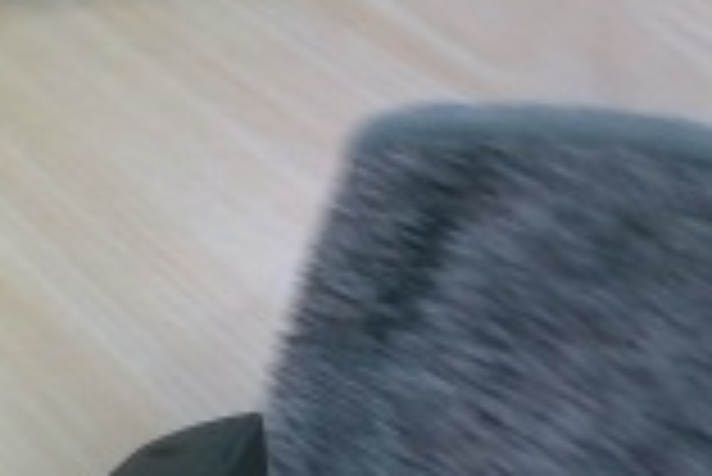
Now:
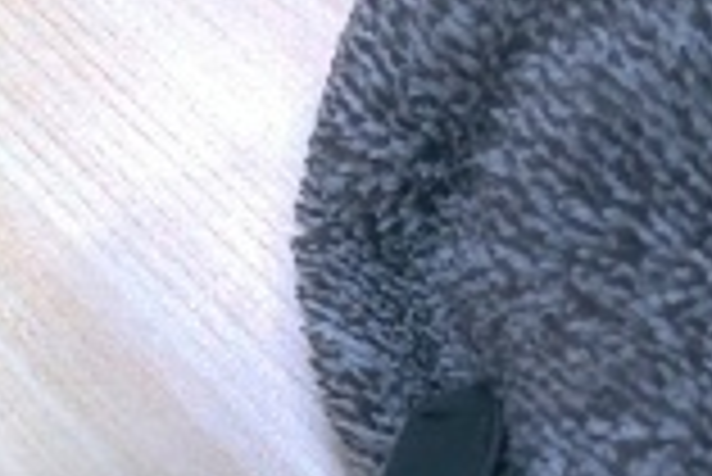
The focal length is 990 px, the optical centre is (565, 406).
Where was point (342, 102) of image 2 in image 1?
[327, 254]
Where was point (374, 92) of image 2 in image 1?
[350, 252]
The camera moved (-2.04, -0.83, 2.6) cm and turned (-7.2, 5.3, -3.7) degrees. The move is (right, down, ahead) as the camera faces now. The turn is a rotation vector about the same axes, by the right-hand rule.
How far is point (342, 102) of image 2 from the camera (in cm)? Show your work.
Same point in image 1: (327, 254)
Lens distortion: small
With the camera's turn undone = (327, 254) rotated by (7.2, -5.3, 3.7) degrees = (234, 98)
Shift in x = 234 − 342 = -108 px
Pixels from centre = 234 − 565 = -331 px
Depth = (focal length × move right − pixels from centre × move ahead) / shift = (990 × (-2.04) − (-331) × 2.6) / (-108) = (-2019.6 − (-860.6)) / (-108) = -1159 / (-108) = 10.7 cm
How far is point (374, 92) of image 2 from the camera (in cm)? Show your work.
Same point in image 1: (350, 252)
Lens distortion: small
With the camera's turn undone = (350, 252) rotated by (7.2, -5.3, 3.7) degrees = (259, 98)
Shift in x = 259 − 374 = -115 px
Pixels from centre = 259 − 565 = -306 px
Depth = (focal length × move right − pixels from centre × move ahead) / shift = (990 × (-2.04) − (-306) × 2.6) / (-115) = (-2019.6 − (-795.6)) / (-115) = -1224 / (-115) = 10.6 cm
